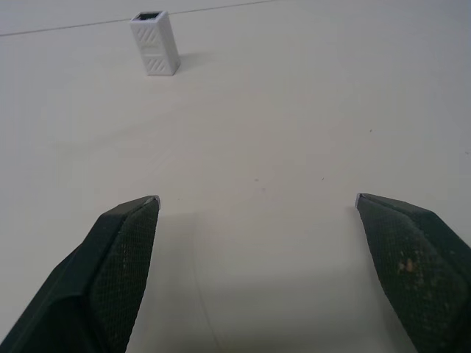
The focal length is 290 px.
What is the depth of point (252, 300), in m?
0.092
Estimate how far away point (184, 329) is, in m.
0.087
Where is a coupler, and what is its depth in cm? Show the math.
Location: (154, 45)
Edge pixels: (138, 48), (174, 39)
Size in the image = √((174 - 138)² + (48 - 39)²) = 37 px
Real size ≈ 2.3 cm
Distance = focal length · real size / size in the image = 290 · 2.3 / 37 = 18.0 cm
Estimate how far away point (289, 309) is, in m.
0.089
